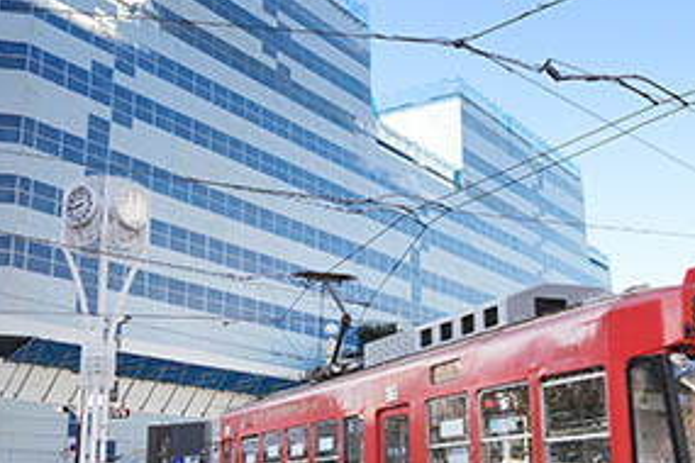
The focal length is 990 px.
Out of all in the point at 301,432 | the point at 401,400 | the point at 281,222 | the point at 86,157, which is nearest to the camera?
the point at 401,400

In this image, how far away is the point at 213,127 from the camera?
55601mm

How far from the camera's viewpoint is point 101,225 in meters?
25.8

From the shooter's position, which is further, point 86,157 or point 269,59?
point 269,59

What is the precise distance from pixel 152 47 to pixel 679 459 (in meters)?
48.6

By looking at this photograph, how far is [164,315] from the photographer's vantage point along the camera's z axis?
162 ft

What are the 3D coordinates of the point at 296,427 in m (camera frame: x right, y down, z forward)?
(-0.74, 2.87, 14.47)

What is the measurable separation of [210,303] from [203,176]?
699cm

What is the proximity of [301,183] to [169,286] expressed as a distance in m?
13.6

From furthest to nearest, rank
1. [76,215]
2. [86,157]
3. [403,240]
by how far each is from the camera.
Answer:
1. [403,240]
2. [86,157]
3. [76,215]

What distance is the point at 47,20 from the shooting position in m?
47.7

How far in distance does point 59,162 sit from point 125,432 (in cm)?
1479

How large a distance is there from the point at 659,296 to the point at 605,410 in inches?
41.9

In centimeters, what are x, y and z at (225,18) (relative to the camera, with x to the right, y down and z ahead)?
(-722, -1269, 5908)

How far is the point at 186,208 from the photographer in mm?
52635

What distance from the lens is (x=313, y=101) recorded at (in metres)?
64.1

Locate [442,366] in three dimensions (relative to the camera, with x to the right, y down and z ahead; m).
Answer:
(1.05, 1.49, 10.79)

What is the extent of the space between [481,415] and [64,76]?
41846 millimetres

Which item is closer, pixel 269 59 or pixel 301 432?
pixel 301 432

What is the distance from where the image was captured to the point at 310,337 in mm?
61729

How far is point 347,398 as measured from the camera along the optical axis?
1288 cm

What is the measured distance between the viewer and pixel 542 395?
29.6 feet
